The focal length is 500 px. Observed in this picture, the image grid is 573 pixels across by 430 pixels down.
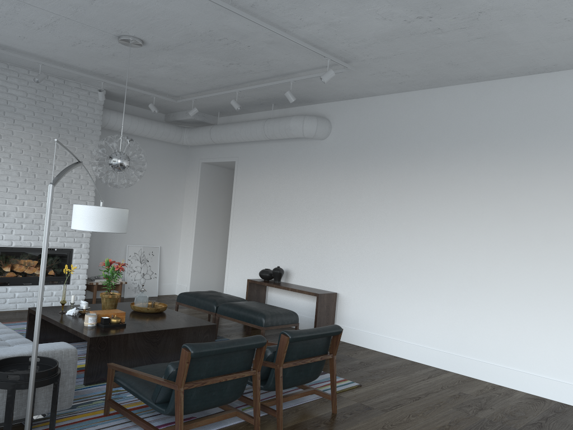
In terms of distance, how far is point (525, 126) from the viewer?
16.9ft

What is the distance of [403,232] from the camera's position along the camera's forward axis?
6027 millimetres

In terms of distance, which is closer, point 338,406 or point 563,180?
point 338,406

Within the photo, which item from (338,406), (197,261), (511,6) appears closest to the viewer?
(511,6)

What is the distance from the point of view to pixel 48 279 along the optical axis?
6918 millimetres

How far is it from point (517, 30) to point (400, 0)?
1.11 metres

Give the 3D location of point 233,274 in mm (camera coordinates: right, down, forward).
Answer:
(-862, 972, 8091)

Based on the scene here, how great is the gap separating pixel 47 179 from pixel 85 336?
3.55m

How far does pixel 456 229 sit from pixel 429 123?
4.29 ft

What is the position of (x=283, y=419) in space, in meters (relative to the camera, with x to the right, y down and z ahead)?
(-0.02, 1.53, 3.72)

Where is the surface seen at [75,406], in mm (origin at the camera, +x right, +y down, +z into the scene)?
(-1527, 1382, 3588)

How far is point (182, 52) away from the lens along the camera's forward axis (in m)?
5.42

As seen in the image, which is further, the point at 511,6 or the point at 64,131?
the point at 64,131

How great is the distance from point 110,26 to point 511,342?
5105 mm

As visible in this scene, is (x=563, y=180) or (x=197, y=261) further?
(x=197, y=261)

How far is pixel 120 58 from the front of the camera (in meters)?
5.82

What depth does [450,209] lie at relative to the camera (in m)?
5.64

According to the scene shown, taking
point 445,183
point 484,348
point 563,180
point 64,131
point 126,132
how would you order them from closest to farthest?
point 563,180, point 484,348, point 445,183, point 64,131, point 126,132

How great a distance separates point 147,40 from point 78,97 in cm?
249

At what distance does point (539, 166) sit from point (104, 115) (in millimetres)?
5948

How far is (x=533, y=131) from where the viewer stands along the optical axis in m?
5.09

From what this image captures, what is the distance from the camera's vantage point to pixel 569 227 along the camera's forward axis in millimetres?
4797

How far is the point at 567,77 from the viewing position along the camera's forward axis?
4907mm
